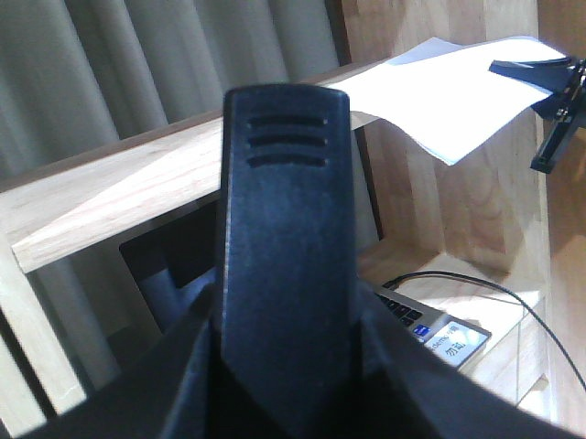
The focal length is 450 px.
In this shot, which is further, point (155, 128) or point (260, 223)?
point (155, 128)

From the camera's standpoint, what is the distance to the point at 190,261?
61.8 centimetres

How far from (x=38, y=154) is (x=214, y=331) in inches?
24.15

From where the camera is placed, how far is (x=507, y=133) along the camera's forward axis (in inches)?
24.58

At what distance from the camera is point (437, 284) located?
0.739 m

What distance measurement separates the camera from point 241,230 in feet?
0.316

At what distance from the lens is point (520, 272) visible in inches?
27.81

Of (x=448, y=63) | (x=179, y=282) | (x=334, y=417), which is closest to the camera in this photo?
(x=334, y=417)

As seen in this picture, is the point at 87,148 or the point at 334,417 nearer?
the point at 334,417

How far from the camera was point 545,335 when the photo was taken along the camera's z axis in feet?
2.287

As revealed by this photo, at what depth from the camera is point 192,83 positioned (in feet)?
2.361

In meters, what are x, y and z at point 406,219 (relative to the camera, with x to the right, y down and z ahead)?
(0.234, 0.038, 0.871)

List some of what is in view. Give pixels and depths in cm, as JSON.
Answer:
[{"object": "black stapler", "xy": [285, 202], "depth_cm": 9.8}, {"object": "paper", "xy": [448, 91], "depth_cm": 44.5}]

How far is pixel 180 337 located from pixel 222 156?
39 mm

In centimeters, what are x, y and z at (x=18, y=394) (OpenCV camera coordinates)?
(-15.3, 11.3, 26.6)

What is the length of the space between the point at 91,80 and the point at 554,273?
2.340 ft

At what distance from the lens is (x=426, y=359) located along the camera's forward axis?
3.28 inches

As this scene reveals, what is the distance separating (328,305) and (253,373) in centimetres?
2.0
